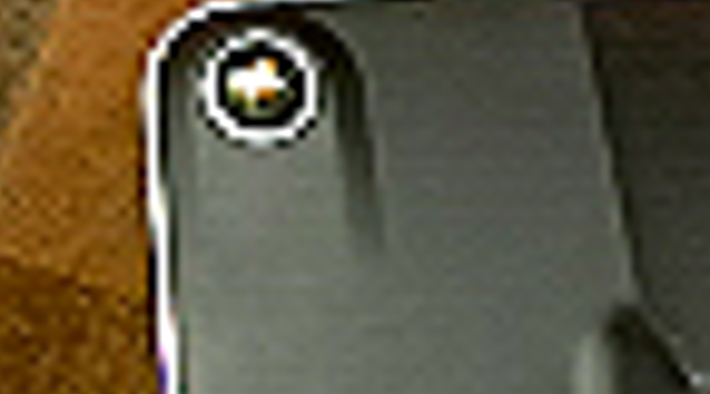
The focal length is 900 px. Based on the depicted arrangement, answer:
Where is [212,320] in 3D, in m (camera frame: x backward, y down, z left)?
(-0.427, 0.057, 0.064)

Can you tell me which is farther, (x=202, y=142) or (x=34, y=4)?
(x=34, y=4)

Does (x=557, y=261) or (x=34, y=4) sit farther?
(x=34, y=4)

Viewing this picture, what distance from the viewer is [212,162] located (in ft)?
1.47

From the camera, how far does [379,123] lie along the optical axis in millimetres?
453

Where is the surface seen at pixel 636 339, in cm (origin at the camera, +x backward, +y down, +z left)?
(-41.1, 6.8, -13.4)

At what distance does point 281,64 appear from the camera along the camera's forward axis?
45.3cm

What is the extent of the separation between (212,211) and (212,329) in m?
0.06

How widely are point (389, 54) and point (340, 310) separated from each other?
0.13 meters

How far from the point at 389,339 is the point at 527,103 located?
0.14m

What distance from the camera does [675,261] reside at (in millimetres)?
464

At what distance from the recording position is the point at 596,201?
1.445 feet

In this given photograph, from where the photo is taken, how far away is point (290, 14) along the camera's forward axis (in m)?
0.47

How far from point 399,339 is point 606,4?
0.24m

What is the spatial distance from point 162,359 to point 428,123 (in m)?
0.17

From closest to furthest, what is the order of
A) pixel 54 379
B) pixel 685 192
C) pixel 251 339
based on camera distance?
pixel 251 339 → pixel 685 192 → pixel 54 379

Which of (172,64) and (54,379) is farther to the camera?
(54,379)

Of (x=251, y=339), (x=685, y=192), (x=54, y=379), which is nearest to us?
(x=251, y=339)

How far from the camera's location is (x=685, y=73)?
0.50 metres

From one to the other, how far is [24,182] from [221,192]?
1.097ft

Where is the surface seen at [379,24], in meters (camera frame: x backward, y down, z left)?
(-0.468, -0.088, -0.014)

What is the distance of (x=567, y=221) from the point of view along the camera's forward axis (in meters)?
0.44

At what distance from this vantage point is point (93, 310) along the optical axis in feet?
2.33
